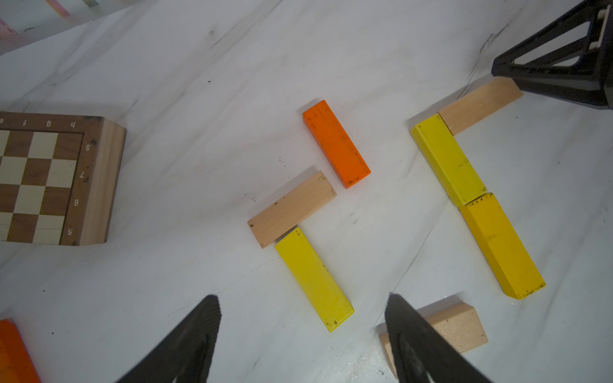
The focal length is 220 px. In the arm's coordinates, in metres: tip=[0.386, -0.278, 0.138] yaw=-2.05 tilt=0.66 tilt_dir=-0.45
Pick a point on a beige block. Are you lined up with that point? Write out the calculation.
Beige block: pixel (291, 209)
Where the gripper would land if it went straight down: (306, 267)
Offset right in the image ≈ -0.014 m
Offset up in the image ≈ 0.051 m
Image right, in the arm's axes = (cos(yaw), sin(yaw)) = (cos(-2.05), sin(-2.05)) = (-0.461, -0.887)
Image up, in the arm's axes = (-sin(yaw), cos(yaw)) = (0.887, -0.461)
Move = offset right * image right + offset up * image up = -0.014 * (-0.461, -0.887) + 0.051 * (0.887, -0.461) = (0.052, -0.011) m
New position = tip + move = (0.386, -0.278) + (0.052, -0.011) = (0.438, -0.289) m
Distance to move = sqrt(0.052^2 + (-0.011)^2) = 0.053 m
Lined up (within 0.02 m)? 0.053 >= 0.02, so no
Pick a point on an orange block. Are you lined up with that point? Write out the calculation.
Orange block: pixel (335, 143)
Where the gripper would land if it went straight down: (306, 267)
Offset right in the image ≈ 0.030 m
Offset up in the image ≈ 0.115 m
Image right, in the arm's axes = (cos(yaw), sin(yaw)) = (cos(-2.05), sin(-2.05)) = (-0.461, -0.887)
Image up, in the arm's axes = (-sin(yaw), cos(yaw)) = (0.887, -0.461)
Move = offset right * image right + offset up * image up = 0.030 * (-0.461, -0.887) + 0.115 * (0.887, -0.461) = (0.088, -0.080) m
New position = tip + move = (0.386, -0.278) + (0.088, -0.080) = (0.474, -0.358) m
Distance to move = sqrt(0.088^2 + (-0.080)^2) = 0.119 m
Lined up (within 0.02 m)? 0.119 >= 0.02, so no
